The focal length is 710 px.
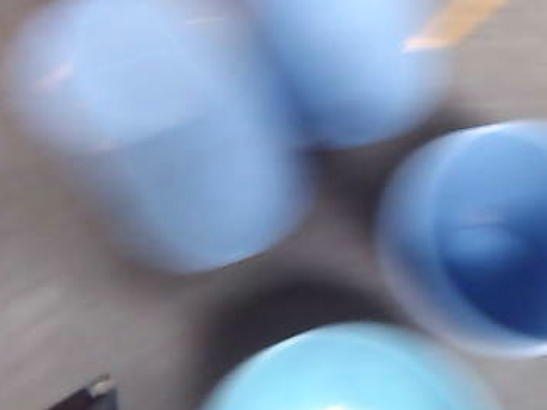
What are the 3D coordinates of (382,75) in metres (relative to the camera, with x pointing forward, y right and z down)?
(0.289, 0.045, -0.053)

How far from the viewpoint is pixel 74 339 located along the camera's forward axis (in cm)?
36.4

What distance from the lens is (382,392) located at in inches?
12.43

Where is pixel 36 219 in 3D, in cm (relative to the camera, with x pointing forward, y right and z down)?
(38.4, -12.2, 0.8)

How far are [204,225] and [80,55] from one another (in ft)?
0.268

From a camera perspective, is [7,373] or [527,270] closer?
[527,270]

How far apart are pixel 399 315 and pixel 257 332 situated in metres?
0.071

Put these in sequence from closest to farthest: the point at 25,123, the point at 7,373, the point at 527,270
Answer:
the point at 527,270, the point at 7,373, the point at 25,123

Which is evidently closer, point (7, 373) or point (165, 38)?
point (165, 38)

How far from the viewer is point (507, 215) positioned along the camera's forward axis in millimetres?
346

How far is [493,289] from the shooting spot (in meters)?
0.343

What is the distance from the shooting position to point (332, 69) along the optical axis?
0.274 m

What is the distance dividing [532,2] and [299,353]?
23.4 cm

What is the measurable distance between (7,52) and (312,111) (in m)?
0.202

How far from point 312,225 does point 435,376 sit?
0.110 meters

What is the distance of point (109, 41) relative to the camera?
23.1cm

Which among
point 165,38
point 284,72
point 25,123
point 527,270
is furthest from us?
point 25,123

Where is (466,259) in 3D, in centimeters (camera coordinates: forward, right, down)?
(34.9, 9.7, 2.8)

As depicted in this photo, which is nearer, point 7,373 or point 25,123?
point 7,373

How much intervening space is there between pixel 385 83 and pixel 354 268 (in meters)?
0.103

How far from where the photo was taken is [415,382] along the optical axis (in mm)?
299

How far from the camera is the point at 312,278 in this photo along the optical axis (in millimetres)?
357

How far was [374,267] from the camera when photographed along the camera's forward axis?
0.354 meters
